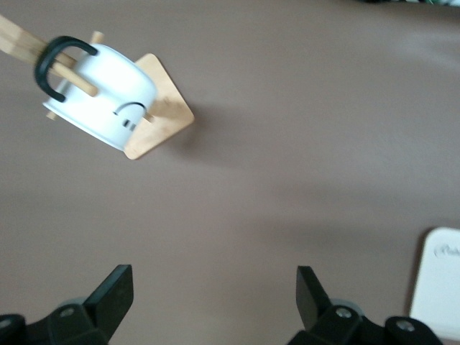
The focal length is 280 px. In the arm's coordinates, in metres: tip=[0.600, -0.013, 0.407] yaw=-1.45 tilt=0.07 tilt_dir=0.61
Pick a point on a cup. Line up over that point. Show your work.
Cup: pixel (109, 115)
Going straight down, the gripper lands at: (234, 200)
Gap right in the picture ≈ -0.120 m
Gap up in the picture ≈ 0.125 m
Picture right, in the arm's axes = (cos(yaw), sin(yaw)) = (cos(-1.45), sin(-1.45)) = (0.121, -0.993)
Picture up, in the arm's axes = (-sin(yaw), cos(yaw)) = (0.993, 0.121)
Move = gap right × picture right + gap up × picture up = -0.120 × (0.121, -0.993) + 0.125 × (0.993, 0.121) = (0.110, 0.134) m
Goal = tip + move = (0.600, -0.013) + (0.110, 0.134) = (0.710, 0.121) m
Length of the move = √(0.110² + 0.134²) = 0.173 m
Already lined up (within 0.02 m)? 0.173 ≥ 0.02, so no
